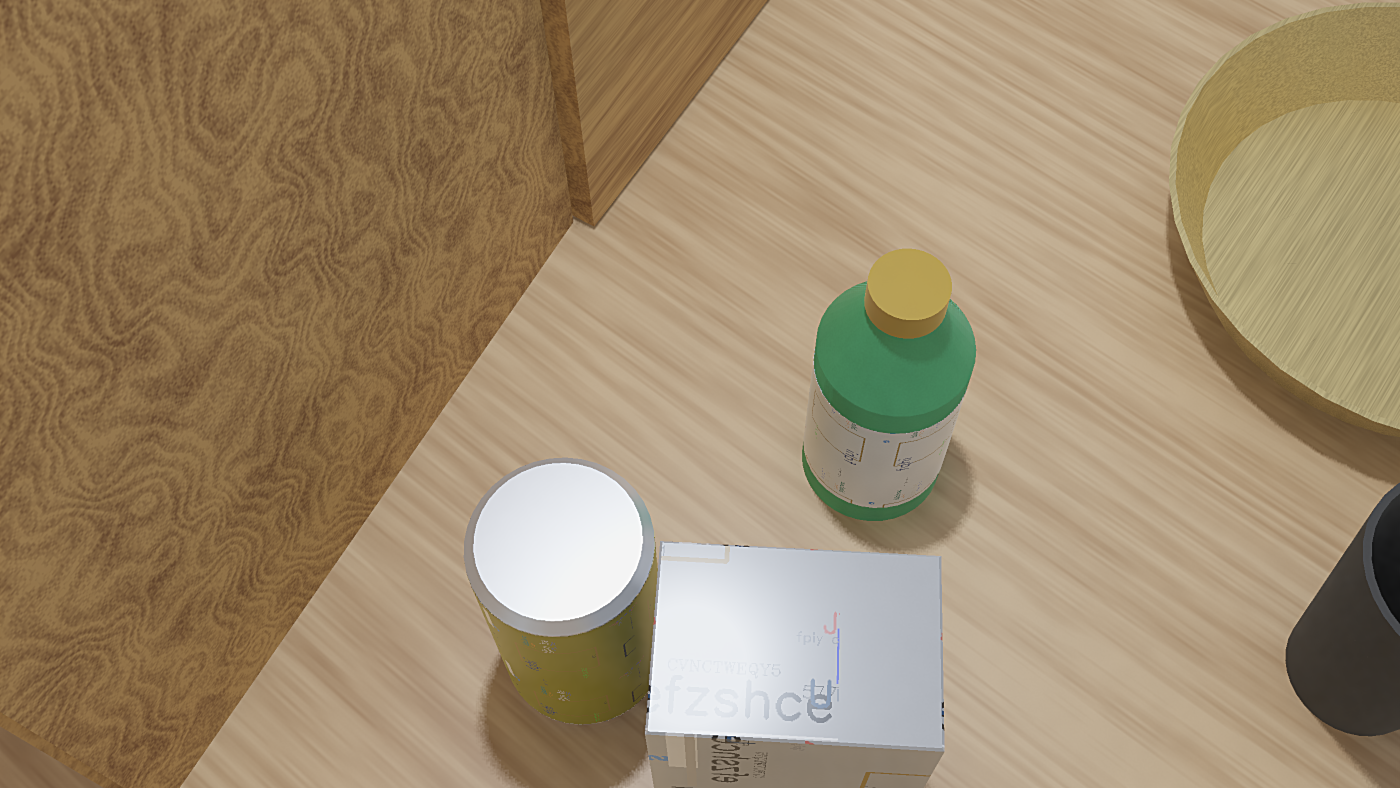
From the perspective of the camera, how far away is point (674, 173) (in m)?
0.72

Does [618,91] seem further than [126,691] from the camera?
Yes

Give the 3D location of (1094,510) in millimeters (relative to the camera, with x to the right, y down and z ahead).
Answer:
(172, 51, 632)

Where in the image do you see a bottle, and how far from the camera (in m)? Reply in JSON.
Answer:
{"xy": [886, 388], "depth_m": 0.536}

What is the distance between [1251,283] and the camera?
68.1 cm

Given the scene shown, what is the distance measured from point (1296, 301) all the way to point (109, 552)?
20.52 inches

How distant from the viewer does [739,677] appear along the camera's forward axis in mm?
430

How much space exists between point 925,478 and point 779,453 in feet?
0.24

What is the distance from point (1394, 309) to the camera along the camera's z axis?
673 mm

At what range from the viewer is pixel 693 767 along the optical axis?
456 millimetres

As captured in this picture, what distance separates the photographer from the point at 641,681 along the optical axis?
57.1 cm

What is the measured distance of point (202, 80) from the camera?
40.2 cm

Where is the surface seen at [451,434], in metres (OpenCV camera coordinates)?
(-0.112, 0.018, 0.652)

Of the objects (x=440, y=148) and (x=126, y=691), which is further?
(x=440, y=148)

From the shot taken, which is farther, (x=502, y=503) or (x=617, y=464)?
(x=617, y=464)

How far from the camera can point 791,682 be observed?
429 mm

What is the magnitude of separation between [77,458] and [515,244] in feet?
0.86

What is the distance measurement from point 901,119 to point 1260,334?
202 millimetres
